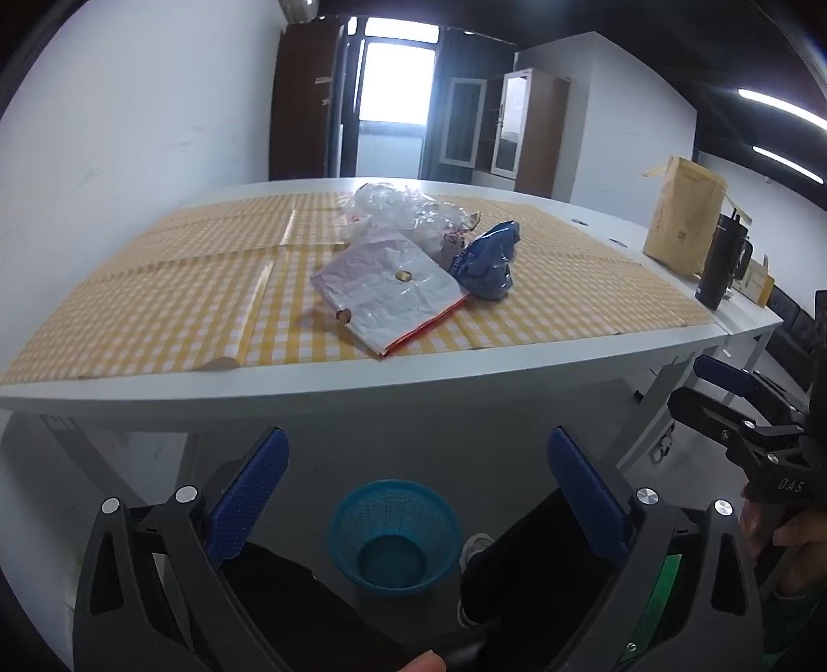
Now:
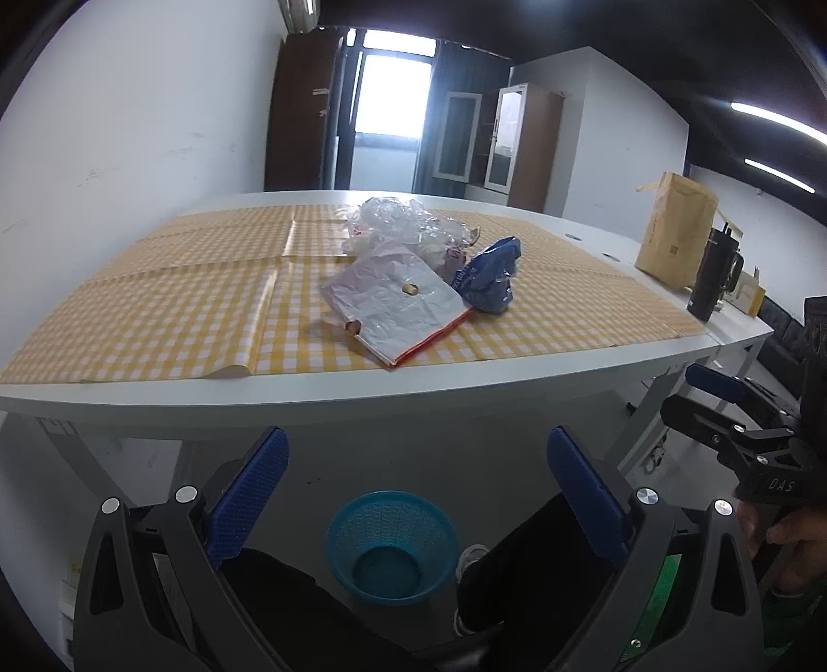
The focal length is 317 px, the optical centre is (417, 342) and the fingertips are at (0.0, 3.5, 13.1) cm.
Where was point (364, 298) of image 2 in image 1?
[355, 286]
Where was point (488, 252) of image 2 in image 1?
[485, 237]
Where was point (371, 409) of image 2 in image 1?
[359, 400]
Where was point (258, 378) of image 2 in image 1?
[247, 369]
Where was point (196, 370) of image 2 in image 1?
[187, 363]
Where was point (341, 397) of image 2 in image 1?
[332, 388]
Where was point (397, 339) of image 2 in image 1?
[388, 327]
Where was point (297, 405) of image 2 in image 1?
[287, 396]
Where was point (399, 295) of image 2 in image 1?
[392, 283]
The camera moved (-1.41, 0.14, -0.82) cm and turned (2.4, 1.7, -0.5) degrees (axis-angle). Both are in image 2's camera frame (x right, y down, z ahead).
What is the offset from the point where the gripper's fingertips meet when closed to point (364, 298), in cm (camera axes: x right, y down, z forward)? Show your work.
Match in image 1: (355, 286)
Lens distortion: small
Corrected for the turn = (355, 286) rotated by (-2.4, -1.7, 0.5) degrees = (346, 299)
Parallax in x = 346 - 364 = -18 px
Pixels from centre = 346 - 417 = -71 px
Depth = (focal length * move right - pixels from centre * move ahead) / parallax = (317 * (-1.41) - (-71) * (-0.82)) / (-18) = (-446.97 - 58.22) / (-18) = -505.19 / (-18) = 28.1 cm
Right of the camera = (x - centre x) * depth / focal length = (364 - 417) * 28.1 / 317 = -4.7 cm
Down from the camera = (y - centre y) * depth / focal length = (298 - 342) * 28.1 / 317 = -3.9 cm
From the fingertips = (right, down, depth) - fingertips = (-4.7, -3.9, 28.1) - (0.0, 3.5, 13.1) = (-4.7, -7.4, 15.0) cm
Between the fingers? no
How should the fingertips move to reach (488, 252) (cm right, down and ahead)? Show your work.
Match in image 1: (485, 237)
Lens distortion: too large to triangulate
Depth by eye ~ 33.9 cm
Right of the camera ~ 7.9 cm
Down from the camera ~ -10.1 cm
From the fingertips = (right, down, depth) - fingertips = (7.9, -10.1, 33.9) - (0.0, 3.5, 13.1) = (7.9, -13.6, 20.8) cm
Between the fingers? no
